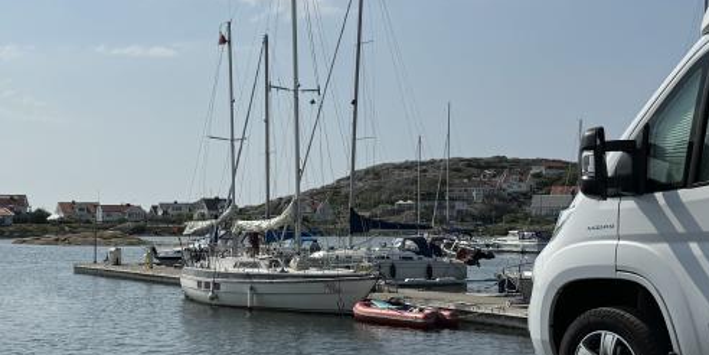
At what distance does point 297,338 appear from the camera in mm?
30356

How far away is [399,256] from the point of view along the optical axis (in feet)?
158

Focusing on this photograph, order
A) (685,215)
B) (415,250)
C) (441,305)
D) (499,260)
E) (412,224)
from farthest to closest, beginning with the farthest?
1. (499,260)
2. (412,224)
3. (415,250)
4. (441,305)
5. (685,215)

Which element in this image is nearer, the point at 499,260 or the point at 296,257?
the point at 296,257

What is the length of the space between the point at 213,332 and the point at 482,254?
108ft

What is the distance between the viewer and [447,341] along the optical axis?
93.1ft

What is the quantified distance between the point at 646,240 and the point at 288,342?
22849mm

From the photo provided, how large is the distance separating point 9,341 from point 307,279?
33.9 ft

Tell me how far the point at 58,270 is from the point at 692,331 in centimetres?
6829

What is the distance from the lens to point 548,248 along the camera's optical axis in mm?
8264

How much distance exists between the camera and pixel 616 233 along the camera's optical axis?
7.56 metres

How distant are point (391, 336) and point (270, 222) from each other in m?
15.9

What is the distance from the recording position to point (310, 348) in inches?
1100

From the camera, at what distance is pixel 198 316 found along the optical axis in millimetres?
37789

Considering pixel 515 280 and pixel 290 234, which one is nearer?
pixel 515 280

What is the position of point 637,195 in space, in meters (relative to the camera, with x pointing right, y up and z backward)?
(1.95, -0.13, -7.44)

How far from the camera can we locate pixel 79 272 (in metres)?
66.7

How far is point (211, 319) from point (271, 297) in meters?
2.32

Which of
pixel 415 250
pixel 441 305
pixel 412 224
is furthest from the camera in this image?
pixel 412 224

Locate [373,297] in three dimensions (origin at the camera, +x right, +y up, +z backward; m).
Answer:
(0.64, -4.14, -35.66)

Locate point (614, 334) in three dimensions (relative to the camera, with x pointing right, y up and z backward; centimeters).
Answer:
(185, -112, -762)

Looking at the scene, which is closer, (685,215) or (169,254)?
(685,215)

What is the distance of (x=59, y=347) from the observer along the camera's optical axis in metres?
28.8
